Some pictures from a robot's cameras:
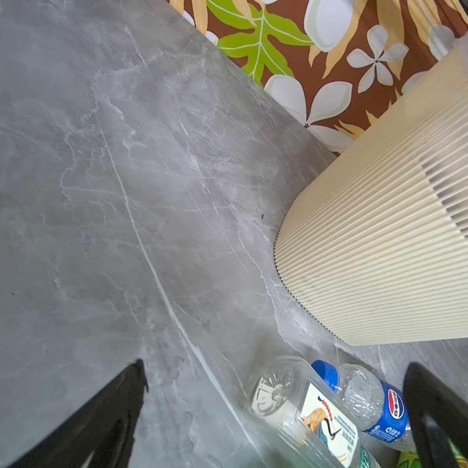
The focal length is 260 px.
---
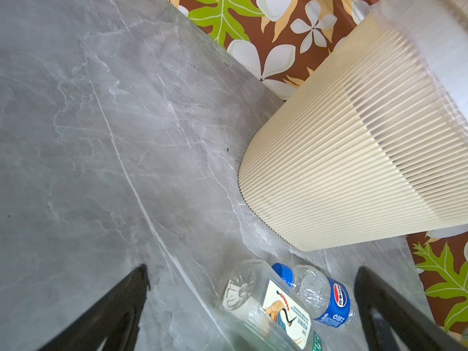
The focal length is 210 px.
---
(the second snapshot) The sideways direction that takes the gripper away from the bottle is left.
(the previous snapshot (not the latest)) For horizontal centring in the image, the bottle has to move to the left.
